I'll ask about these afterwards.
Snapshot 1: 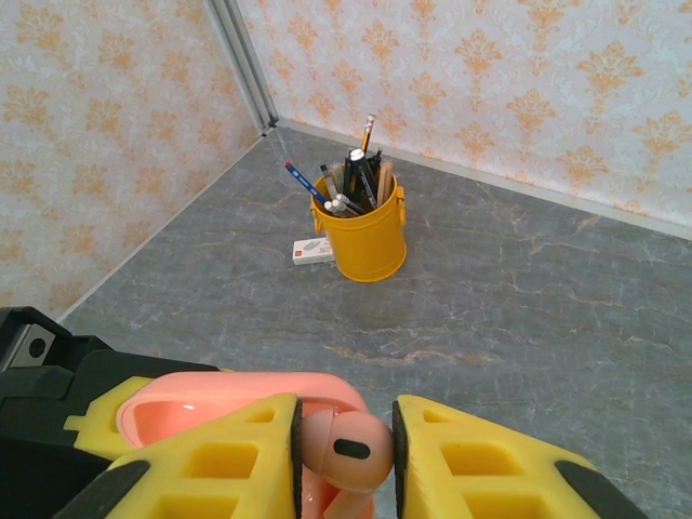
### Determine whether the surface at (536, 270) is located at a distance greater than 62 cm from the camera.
no

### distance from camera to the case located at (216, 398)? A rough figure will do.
10 cm

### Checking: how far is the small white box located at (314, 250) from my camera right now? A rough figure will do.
55 cm

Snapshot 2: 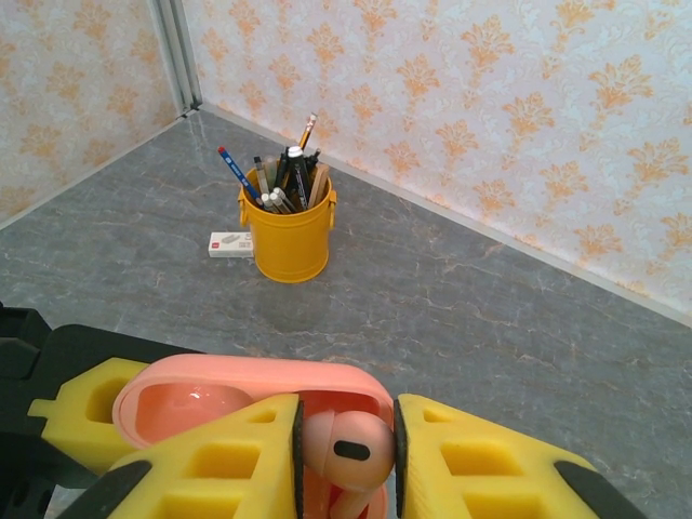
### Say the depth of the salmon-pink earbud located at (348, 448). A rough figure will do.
8 cm

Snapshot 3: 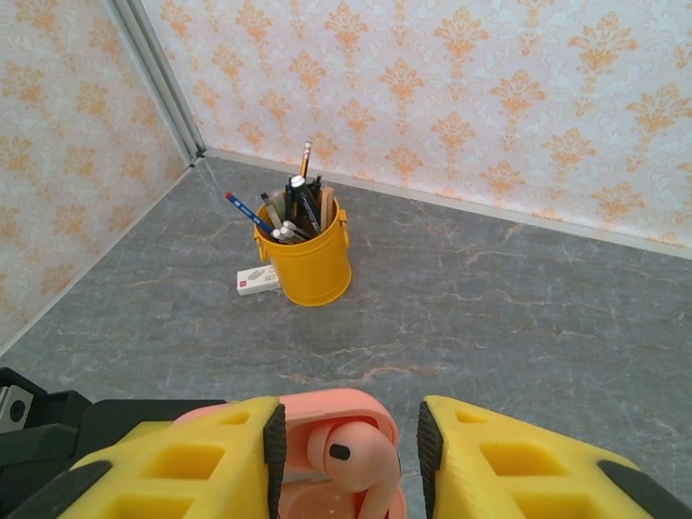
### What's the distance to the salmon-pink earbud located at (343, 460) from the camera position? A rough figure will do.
10 cm

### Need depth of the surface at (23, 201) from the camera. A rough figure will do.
59 cm

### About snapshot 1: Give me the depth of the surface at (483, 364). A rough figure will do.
43 cm

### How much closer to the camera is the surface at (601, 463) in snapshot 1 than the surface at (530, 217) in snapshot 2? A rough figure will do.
22 cm

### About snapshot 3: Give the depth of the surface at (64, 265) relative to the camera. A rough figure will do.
66 cm

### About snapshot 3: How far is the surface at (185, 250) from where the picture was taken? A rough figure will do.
62 cm

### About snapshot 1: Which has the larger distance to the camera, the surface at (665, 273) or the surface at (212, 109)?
the surface at (212, 109)

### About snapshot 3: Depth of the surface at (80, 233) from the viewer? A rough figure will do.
67 cm

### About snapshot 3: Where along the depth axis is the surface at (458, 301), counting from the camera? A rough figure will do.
50 cm

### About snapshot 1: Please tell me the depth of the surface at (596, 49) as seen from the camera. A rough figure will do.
43 cm

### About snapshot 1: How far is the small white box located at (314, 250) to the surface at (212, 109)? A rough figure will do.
38 cm

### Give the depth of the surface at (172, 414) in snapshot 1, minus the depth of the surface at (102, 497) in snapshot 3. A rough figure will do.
5 cm

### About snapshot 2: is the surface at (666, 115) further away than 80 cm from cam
no

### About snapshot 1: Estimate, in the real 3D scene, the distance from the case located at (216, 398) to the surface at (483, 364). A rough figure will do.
38 cm

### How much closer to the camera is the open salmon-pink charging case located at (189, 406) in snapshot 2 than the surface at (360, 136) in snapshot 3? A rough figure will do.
54 cm

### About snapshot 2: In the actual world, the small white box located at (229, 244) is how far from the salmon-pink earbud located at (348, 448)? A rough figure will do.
47 cm

